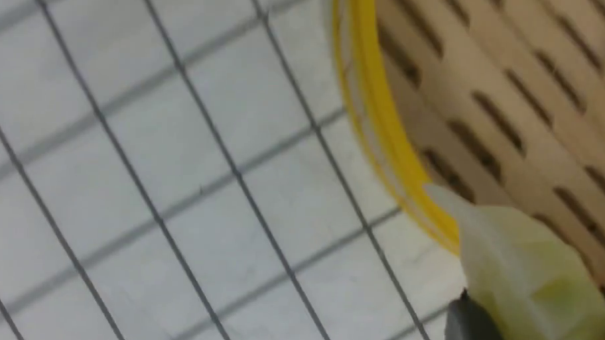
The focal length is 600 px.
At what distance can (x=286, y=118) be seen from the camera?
26.8 centimetres

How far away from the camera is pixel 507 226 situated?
116 mm

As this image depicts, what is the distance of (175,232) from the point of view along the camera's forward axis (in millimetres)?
269

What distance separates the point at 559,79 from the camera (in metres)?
0.246

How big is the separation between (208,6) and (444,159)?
0.119m

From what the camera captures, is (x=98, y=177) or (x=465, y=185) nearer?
(x=465, y=185)

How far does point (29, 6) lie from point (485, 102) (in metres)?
0.194

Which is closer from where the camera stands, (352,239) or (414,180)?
(414,180)

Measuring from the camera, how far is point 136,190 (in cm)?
26.7

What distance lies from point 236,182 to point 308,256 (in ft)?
0.155

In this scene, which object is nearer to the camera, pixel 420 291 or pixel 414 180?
pixel 414 180

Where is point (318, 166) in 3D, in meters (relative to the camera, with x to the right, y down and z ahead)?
(0.007, -0.002, 0.270)

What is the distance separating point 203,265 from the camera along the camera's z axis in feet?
0.887

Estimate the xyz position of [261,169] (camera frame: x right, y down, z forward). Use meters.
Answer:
(-0.018, 0.000, 0.268)

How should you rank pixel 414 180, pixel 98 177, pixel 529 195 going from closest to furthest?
pixel 414 180, pixel 529 195, pixel 98 177

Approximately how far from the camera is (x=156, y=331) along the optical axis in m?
0.271

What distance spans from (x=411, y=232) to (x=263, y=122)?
0.084 metres

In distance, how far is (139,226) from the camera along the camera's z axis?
10.56 inches

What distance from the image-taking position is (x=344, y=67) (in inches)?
9.47

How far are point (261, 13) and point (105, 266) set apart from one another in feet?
0.430

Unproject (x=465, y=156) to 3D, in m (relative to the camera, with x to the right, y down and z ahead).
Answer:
(0.065, -0.005, 0.241)

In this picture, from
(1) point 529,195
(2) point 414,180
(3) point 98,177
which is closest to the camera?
(2) point 414,180

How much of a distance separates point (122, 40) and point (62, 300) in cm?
11.9
